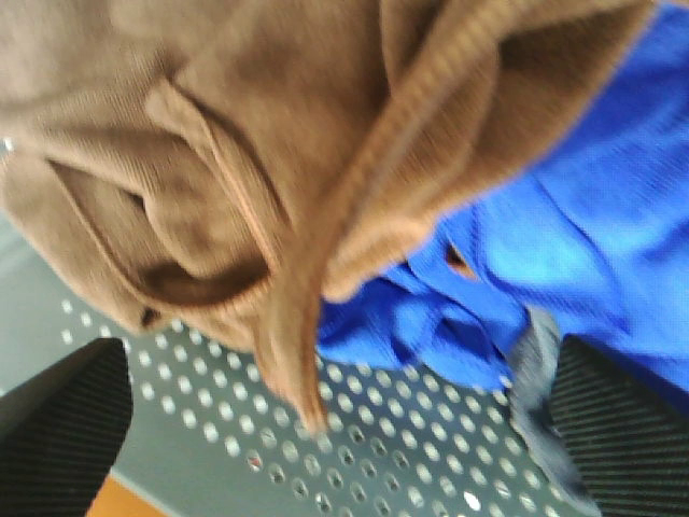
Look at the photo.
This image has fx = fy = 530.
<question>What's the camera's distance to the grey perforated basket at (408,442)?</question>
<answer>approximately 23 cm</answer>
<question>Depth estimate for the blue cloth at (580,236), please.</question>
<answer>approximately 17 cm</answer>
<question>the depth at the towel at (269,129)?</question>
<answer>approximately 18 cm</answer>
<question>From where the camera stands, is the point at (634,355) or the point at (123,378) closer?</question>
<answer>the point at (123,378)</answer>
